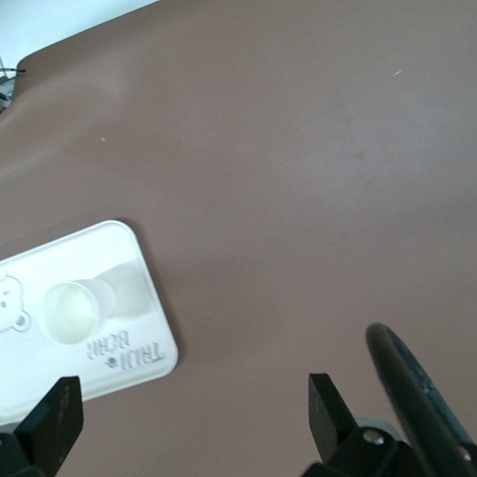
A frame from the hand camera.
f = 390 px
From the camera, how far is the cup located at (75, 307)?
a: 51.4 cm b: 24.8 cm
a
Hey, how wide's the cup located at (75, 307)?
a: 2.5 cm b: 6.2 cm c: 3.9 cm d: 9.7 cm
d
